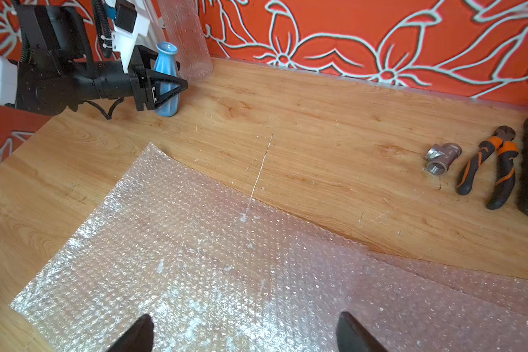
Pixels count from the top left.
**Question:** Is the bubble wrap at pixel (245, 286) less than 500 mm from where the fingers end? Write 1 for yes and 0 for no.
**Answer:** 1

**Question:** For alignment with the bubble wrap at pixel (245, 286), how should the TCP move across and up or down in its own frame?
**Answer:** left: 3 mm / down: 153 mm

